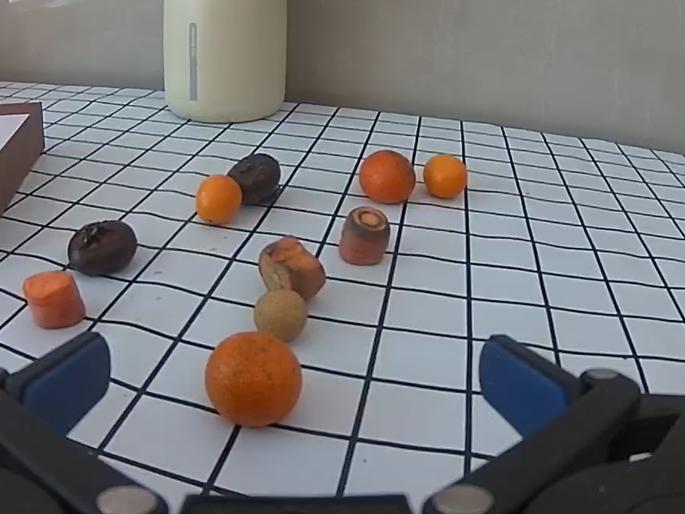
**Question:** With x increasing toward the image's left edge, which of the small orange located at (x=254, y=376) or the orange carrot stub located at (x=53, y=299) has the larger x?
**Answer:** the orange carrot stub

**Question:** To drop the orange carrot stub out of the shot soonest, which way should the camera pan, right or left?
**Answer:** right

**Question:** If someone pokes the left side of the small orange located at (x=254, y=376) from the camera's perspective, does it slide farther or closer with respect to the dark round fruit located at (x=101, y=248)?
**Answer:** farther

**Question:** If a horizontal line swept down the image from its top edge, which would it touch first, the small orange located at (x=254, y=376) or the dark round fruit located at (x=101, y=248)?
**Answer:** the dark round fruit

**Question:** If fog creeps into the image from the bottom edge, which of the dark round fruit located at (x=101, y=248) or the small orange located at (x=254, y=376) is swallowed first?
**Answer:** the small orange

